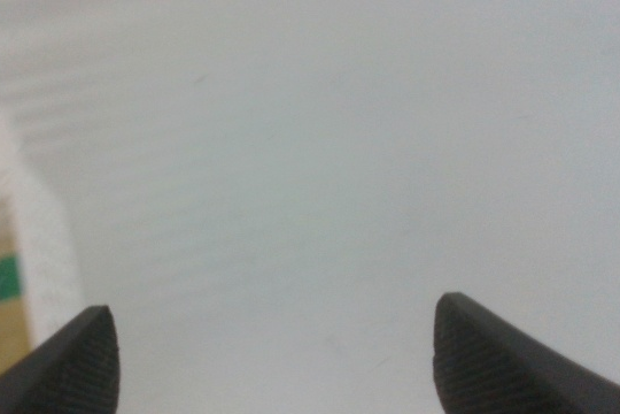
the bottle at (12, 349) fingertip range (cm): 24.9
